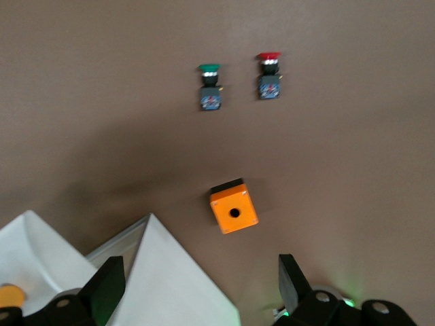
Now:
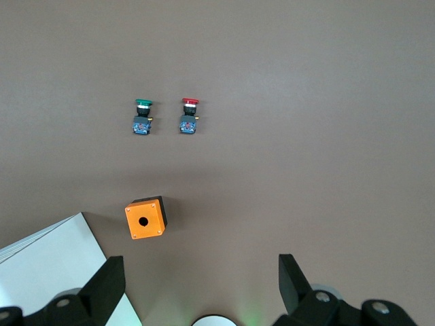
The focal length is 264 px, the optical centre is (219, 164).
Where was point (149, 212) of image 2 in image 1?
[240, 201]
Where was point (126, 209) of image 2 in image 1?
[213, 203]
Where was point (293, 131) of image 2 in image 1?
[400, 74]
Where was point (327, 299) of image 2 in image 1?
on the gripper
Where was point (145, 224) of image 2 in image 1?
[237, 215]
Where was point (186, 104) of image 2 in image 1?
[266, 61]
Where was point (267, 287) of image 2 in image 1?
[367, 253]
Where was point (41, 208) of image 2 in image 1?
[105, 214]
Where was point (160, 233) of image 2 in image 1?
[255, 222]
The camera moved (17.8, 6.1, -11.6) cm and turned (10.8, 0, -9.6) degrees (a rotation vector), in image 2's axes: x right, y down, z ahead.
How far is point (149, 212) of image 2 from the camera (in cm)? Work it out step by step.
Same point in image 1: (240, 201)
Lens distortion: small
Without the rotation = (240, 201) rotated by (-10.8, 0, 9.6) degrees = (230, 257)
Disparity in x = 230 - 149 = 81 px
Pixels from centre = 230 - 219 = 11 px
Depth = (focal length * move right - pixels from centre * move ahead) / disparity = (264 * 17.8 - 11 * (-11.6)) / 81 = (4699.2 - (-127.6)) / 81 = 4826.8 / 81 = 59.6 cm
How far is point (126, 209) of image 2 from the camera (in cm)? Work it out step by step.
Same point in image 1: (213, 203)
Lens distortion: small
Without the rotation = (213, 203) rotated by (-10.8, 0, 9.6) degrees = (202, 254)
Disparity in x = 202 - 126 = 76 px
Pixels from centre = 202 - 219 = -17 px
Depth = (focal length * move right - pixels from centre * move ahead) / disparity = (264 * 17.8 - (-17) * (-11.6)) / 76 = (4699.2 - 197.2) / 76 = 4502 / 76 = 59.2 cm
